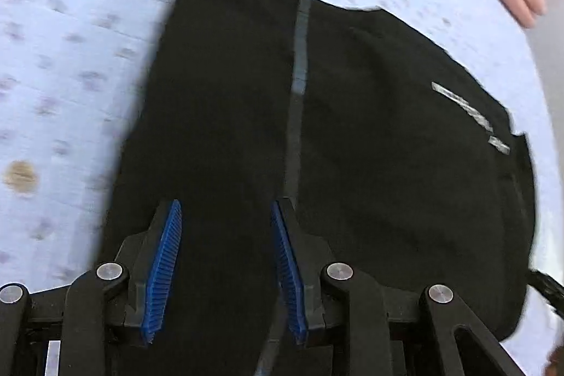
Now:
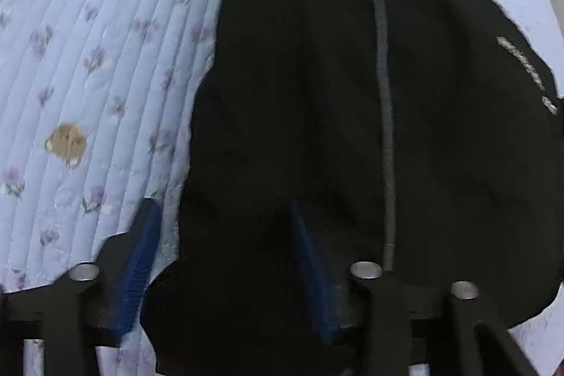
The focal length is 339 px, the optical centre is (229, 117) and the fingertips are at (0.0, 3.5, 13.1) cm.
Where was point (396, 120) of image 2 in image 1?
[302, 174]
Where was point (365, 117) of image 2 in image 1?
[272, 170]
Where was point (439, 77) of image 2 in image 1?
[356, 132]
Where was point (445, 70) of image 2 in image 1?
[364, 125]
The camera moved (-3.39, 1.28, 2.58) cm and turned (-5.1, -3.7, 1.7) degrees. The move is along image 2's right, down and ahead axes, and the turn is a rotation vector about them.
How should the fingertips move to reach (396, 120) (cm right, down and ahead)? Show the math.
Match in image 1: (302, 174)
Lens distortion: too large to triangulate
Depth ~ 16.5 cm
Right of the camera ~ 8.9 cm
Down from the camera ~ 0.2 cm
Offset = (right, down, depth) - fingertips = (8.9, 0.2, 16.5) - (0.0, 3.5, 13.1) = (8.9, -3.3, 3.4) cm
Between the fingers? no
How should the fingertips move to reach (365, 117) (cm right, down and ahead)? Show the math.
Match in image 1: (272, 170)
Lens distortion: too large to triangulate
Depth ~ 15.9 cm
Right of the camera ~ 6.8 cm
Down from the camera ~ 0.0 cm
Offset = (right, down, depth) - fingertips = (6.8, 0.0, 15.9) - (0.0, 3.5, 13.1) = (6.8, -3.5, 2.8) cm
Between the fingers? no
